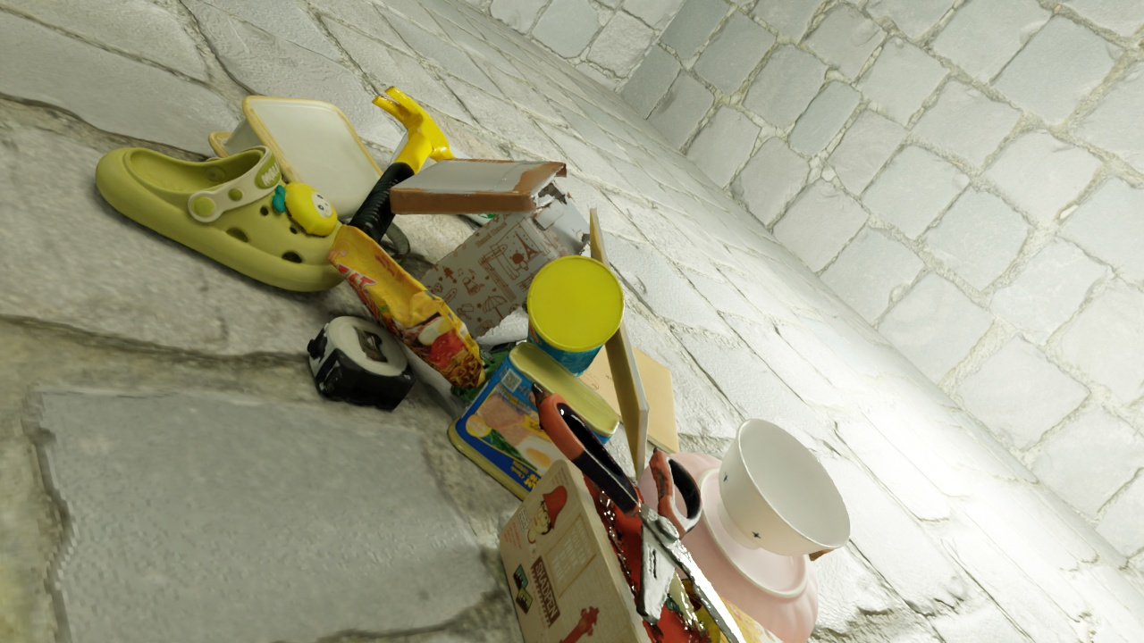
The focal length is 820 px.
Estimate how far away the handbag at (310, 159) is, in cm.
75.7
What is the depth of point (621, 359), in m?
0.730
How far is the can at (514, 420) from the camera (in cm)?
61.4
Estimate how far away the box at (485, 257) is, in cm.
77.0
